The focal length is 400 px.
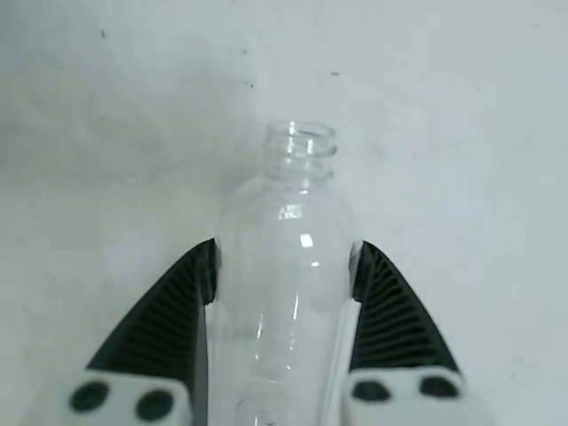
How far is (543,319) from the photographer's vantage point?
7.68 inches

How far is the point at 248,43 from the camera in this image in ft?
0.47

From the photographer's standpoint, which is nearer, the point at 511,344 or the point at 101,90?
the point at 101,90

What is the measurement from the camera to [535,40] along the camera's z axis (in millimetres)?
156

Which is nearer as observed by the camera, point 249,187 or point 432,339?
point 432,339

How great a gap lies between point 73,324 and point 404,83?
16.6cm

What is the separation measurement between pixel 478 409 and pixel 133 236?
0.435ft

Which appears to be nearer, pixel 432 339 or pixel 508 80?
pixel 432 339

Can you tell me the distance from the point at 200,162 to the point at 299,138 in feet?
0.13

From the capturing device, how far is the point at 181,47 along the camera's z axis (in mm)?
142

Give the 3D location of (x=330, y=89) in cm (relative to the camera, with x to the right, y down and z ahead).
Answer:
(1.5, -4.7, 15.2)

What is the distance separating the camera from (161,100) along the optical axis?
146 mm

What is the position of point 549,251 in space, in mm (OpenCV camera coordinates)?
(119, 18, 185)

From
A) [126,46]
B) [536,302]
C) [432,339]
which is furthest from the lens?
[536,302]

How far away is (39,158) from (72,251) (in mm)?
37

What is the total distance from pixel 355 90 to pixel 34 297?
0.500 feet

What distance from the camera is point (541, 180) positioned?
6.84 inches

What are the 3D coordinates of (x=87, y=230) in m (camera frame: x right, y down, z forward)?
(-0.079, 0.007, 0.157)

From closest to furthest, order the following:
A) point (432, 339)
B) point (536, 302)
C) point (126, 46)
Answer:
1. point (432, 339)
2. point (126, 46)
3. point (536, 302)

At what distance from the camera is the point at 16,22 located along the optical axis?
0.439 feet

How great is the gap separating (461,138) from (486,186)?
25mm

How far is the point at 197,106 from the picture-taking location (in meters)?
0.15

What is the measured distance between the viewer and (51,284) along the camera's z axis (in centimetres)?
16.1
